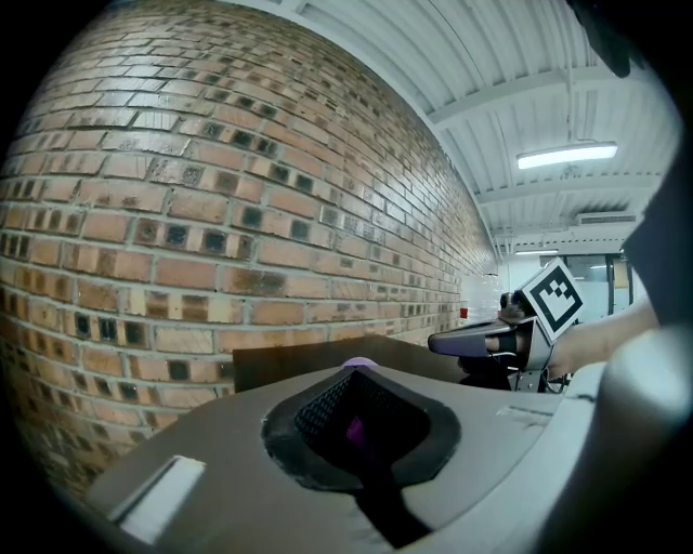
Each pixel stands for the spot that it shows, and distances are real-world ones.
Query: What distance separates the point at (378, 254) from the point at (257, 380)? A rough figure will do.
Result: 0.45 meters
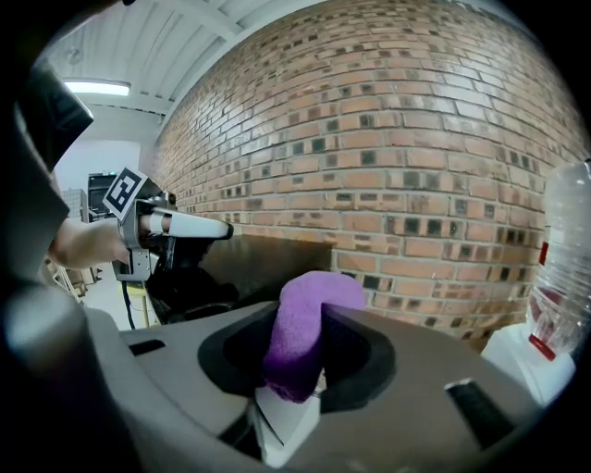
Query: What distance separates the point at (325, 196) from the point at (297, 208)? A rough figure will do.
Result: 0.10 meters
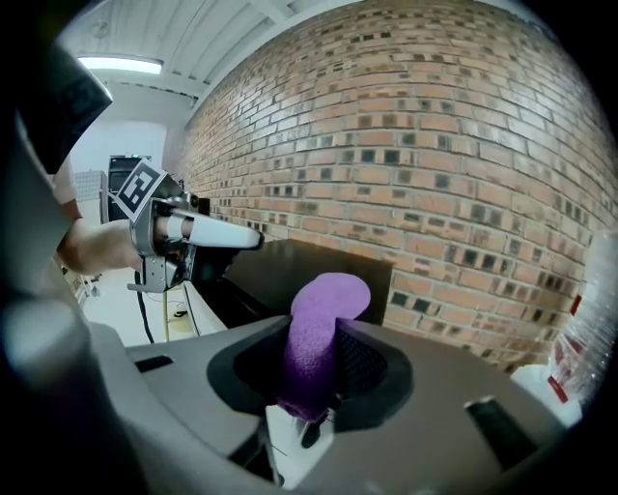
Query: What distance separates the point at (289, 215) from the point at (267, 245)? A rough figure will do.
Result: 0.19 meters
